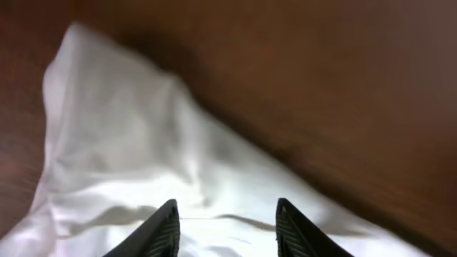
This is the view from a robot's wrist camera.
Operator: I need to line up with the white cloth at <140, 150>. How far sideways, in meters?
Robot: Left 0.048 m.
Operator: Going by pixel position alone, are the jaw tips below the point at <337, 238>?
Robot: No.
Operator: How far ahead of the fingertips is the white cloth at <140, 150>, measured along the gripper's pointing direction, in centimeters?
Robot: 3.7 cm.
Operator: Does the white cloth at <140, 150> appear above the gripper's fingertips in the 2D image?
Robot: Yes.
